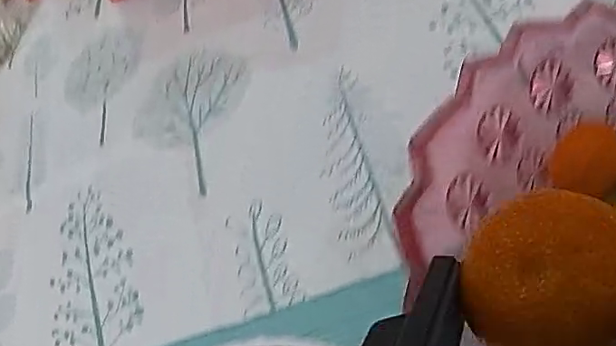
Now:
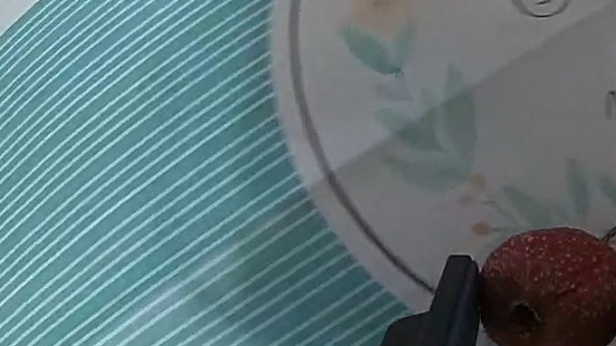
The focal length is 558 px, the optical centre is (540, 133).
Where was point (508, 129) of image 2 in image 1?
out of view
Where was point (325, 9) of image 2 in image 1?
out of view
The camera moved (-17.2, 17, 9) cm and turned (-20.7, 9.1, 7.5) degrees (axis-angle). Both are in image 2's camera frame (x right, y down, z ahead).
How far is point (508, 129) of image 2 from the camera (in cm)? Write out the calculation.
In image 1: out of view, so can't triangulate
Depth by eye ≈ 14.5 cm
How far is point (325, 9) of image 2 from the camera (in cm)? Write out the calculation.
In image 1: out of view, so can't triangulate
Depth by eye ≈ 14.4 cm
